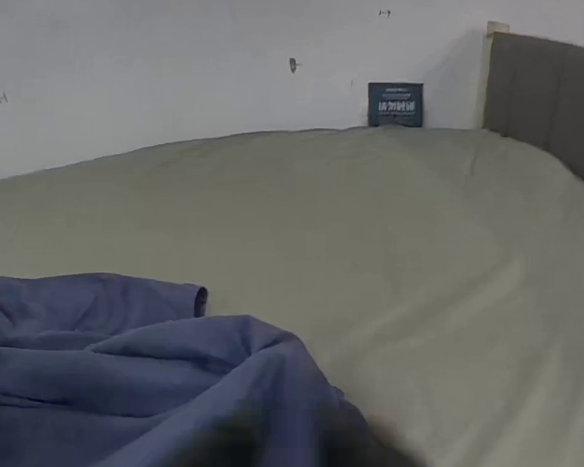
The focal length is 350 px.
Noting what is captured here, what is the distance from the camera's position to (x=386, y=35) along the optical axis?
885 millimetres

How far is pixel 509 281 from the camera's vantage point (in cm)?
36.0

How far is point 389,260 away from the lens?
419 millimetres

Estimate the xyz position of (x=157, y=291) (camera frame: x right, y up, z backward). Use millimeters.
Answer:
(-153, -65, -370)

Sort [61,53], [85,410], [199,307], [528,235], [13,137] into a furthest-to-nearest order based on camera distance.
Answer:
[13,137] → [61,53] → [528,235] → [199,307] → [85,410]

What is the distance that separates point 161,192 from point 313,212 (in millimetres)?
314

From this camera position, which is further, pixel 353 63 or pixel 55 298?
pixel 353 63

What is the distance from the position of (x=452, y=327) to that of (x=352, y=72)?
2.766ft

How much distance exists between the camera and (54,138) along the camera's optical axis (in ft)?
3.114

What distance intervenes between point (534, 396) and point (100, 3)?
1.232 meters

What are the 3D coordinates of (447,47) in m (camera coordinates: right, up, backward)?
(0.473, 0.575, -0.898)

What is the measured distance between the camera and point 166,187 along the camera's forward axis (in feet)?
2.177

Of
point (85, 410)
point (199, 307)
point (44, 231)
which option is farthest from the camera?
point (44, 231)

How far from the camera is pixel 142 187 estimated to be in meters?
0.678

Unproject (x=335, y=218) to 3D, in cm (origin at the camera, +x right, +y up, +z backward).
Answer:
(6.5, 2.2, -51.5)

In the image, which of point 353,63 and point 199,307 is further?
point 353,63

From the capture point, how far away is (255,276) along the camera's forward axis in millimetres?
412

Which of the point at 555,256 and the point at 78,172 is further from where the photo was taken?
the point at 78,172

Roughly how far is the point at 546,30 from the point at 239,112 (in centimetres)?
107.6

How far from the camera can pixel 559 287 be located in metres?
0.336

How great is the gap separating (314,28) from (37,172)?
0.957 m

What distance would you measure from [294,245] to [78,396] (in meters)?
0.319

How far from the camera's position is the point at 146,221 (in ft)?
1.802
